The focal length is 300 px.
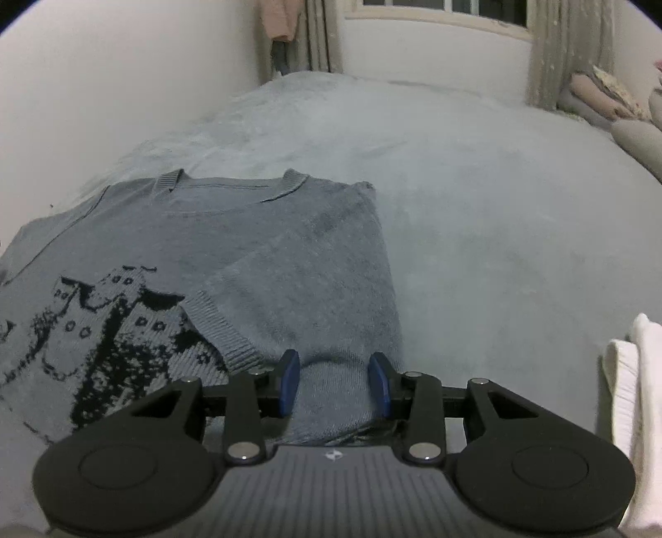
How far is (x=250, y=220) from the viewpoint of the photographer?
269 millimetres

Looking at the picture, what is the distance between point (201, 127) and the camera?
564 mm

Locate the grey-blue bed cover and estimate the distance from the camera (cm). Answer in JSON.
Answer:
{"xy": [497, 207], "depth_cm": 28.1}

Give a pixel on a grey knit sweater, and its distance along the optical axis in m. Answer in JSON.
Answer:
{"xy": [269, 232], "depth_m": 0.253}

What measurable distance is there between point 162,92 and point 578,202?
159.0 centimetres

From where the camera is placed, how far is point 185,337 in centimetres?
18.4

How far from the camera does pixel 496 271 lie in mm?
215

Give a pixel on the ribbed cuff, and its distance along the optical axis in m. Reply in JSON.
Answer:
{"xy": [224, 331], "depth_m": 0.185}

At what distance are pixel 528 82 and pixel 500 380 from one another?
8.130ft

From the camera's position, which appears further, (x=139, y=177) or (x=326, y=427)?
(x=139, y=177)

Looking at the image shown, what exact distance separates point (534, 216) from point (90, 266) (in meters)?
0.451

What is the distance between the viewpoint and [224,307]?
199 millimetres

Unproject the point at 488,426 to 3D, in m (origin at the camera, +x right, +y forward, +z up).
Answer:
(0.037, 0.063, -0.032)

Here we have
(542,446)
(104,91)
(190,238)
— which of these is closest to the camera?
(542,446)

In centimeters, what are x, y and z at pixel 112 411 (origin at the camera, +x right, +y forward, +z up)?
(-12.9, 14.4, -7.1)

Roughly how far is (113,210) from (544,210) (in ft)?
1.649

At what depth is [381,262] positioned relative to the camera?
0.219 metres

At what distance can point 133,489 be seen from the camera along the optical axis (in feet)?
0.131

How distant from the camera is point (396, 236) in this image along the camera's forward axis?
0.803 feet

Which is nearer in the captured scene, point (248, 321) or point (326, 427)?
point (326, 427)
